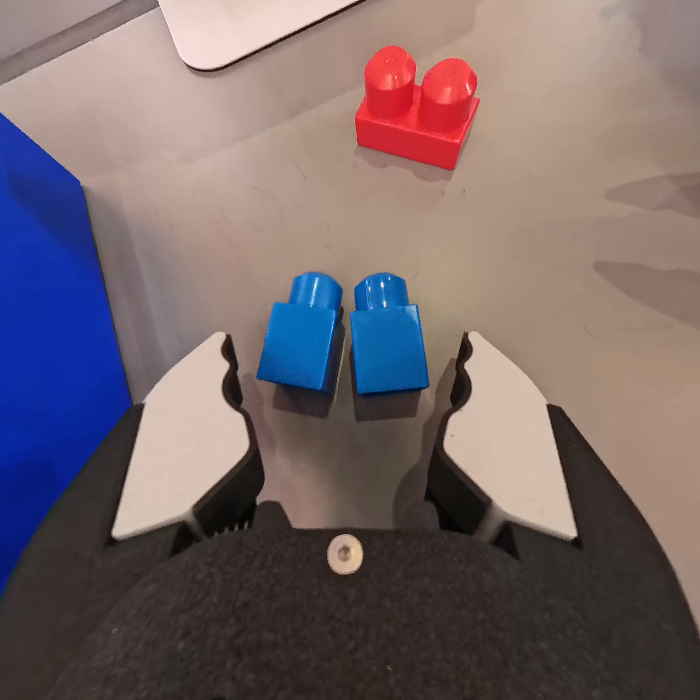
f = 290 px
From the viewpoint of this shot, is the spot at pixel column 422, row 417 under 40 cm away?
Yes

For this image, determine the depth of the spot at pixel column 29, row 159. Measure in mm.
167 mm

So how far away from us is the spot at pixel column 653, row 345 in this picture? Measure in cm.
14 cm

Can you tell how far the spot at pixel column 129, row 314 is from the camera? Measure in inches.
7 in

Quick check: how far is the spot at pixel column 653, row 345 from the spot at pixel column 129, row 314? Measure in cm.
29 cm

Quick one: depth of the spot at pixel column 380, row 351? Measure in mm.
129 mm

